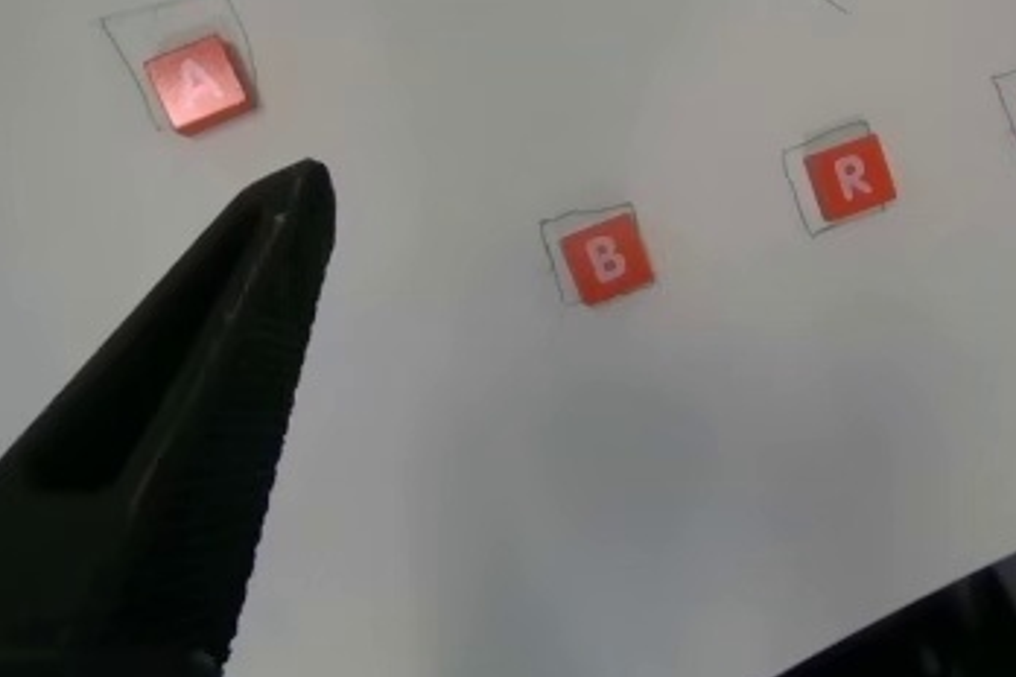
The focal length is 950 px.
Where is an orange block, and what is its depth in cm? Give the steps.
Position in the image: (199, 86)
Endpoints: (182, 48), (217, 125)
Size in the image = √((217 - 182)² + (125 - 48)²) = 85 px
Actual size ≈ 3.2 cm
Depth = focal length · actual size / size in the image = 950 · 3.2 / 85 = 35.8 cm
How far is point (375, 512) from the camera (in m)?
0.377
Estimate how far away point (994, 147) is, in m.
0.427
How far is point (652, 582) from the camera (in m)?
0.393
